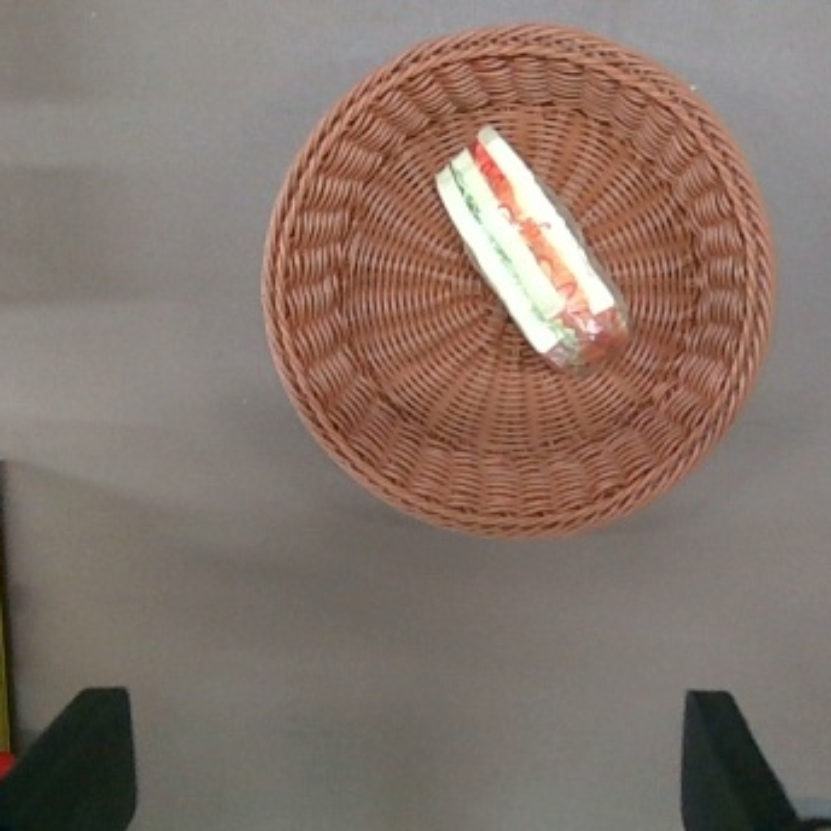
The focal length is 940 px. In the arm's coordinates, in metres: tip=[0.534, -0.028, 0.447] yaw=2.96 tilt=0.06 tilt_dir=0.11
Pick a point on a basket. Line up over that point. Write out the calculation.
Basket: at (411, 378)
Spot straight below the gripper: (504, 360)
Offset right in the picture ~ -0.058 m
Offset up in the picture ~ -0.011 m
Picture right, in the arm's axes = (cos(yaw), sin(yaw)) = (cos(2.96), sin(2.96)) = (-0.984, 0.181)
Picture up, in the arm's axes = (-sin(yaw), cos(yaw)) = (-0.181, -0.984)
Move = offset right * picture right + offset up * picture up = -0.058 * (-0.984, 0.181) + (-0.011) * (-0.181, -0.984) = (0.059, 0.000) m
Goal = tip + move = (0.534, -0.028) + (0.059, 0.000) = (0.593, -0.028) m
Length of the move = sqrt(0.059**2 + 0.000**2) = 0.059 m
Already lined up (within 0.02 m)? 0.059 >= 0.02, so no
